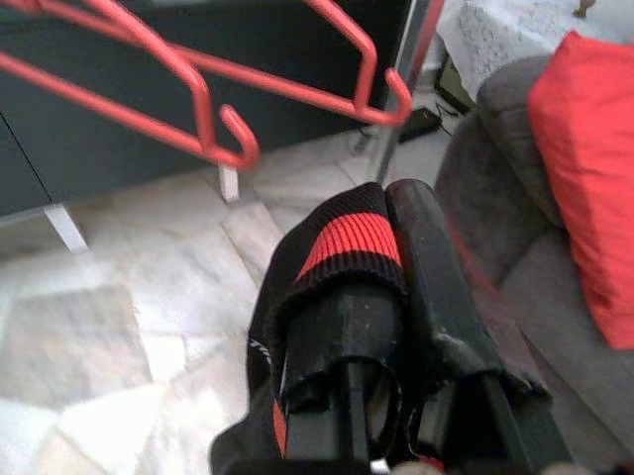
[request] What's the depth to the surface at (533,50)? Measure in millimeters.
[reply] about 1142 millimeters
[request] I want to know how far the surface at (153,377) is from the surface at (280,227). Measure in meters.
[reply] about 0.460 meters
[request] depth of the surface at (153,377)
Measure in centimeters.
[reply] about 76.7 centimeters
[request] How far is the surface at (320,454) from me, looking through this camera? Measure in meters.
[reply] about 0.062 meters
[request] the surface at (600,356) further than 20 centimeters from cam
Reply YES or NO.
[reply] YES
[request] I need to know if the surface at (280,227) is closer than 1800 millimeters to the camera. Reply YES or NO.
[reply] YES
